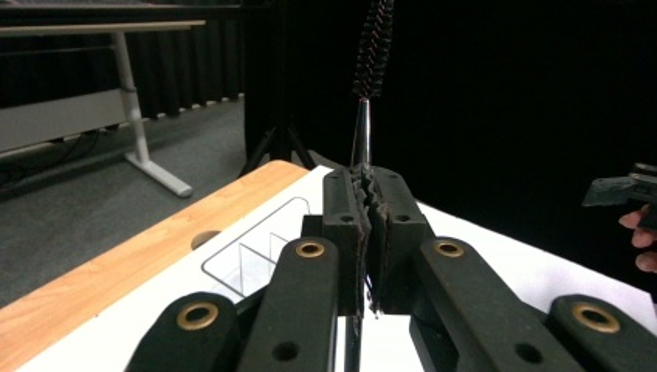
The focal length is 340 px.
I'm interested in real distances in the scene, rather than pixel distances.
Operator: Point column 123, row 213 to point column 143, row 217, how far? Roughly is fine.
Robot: 10 centimeters
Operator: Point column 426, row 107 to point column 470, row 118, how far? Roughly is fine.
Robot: 14 centimeters
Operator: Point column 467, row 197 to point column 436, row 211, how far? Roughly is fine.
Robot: 69 centimeters
